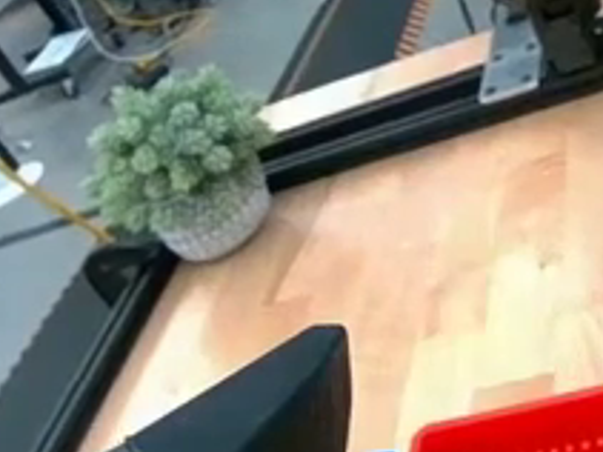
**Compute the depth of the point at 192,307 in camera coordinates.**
About 2.4 ft

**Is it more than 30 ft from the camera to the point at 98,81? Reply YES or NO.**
NO

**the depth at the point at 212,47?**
About 14.0 ft

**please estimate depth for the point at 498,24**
About 2.6 ft

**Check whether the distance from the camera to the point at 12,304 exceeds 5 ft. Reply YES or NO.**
YES

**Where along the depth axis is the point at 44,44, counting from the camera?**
About 16.6 ft

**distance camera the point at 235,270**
About 2.5 ft

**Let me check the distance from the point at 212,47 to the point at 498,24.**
About 11.7 ft

